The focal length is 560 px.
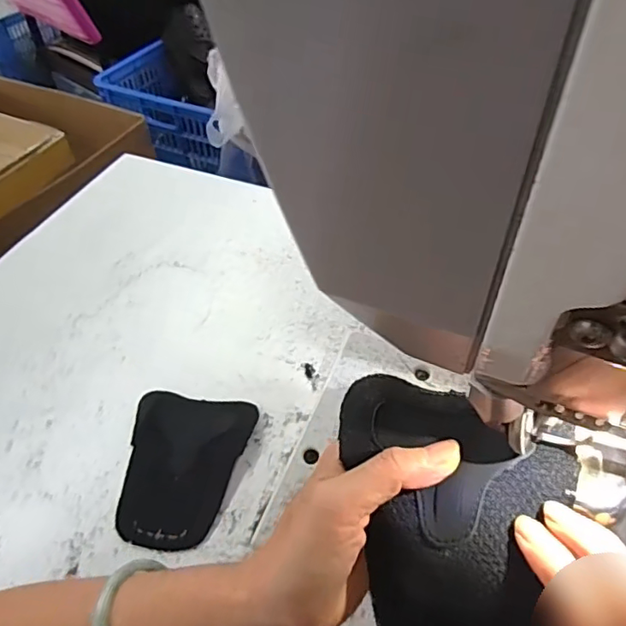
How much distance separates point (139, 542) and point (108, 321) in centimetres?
23.0

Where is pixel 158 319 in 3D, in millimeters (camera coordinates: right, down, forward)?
(-154, 6, 553)

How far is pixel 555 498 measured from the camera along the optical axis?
0.229 metres

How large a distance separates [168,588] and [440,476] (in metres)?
0.144

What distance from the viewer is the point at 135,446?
18.01 inches

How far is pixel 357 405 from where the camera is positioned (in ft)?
0.876

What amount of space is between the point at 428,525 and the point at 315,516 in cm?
4.9

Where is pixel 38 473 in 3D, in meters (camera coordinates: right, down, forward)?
(-0.221, 0.129, 0.448)

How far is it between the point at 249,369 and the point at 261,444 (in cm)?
7.8

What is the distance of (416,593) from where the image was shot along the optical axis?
34.3 cm

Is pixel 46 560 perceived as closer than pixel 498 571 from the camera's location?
No

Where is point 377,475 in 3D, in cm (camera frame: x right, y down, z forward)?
(2.8, 7.0, 23.9)

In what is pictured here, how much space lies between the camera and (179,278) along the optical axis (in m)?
0.595

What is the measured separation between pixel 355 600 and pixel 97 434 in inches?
11.31

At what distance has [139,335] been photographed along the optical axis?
538 mm

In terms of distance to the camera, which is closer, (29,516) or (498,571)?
(498,571)

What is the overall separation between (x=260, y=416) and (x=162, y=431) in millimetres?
82

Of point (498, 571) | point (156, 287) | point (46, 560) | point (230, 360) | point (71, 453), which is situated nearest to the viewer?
point (498, 571)

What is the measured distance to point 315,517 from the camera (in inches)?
9.38

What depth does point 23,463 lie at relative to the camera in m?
0.453

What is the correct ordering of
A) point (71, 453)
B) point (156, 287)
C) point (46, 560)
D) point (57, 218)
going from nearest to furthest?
point (46, 560) < point (71, 453) < point (156, 287) < point (57, 218)

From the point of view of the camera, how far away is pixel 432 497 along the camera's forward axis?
244mm

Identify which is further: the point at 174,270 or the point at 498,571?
the point at 174,270
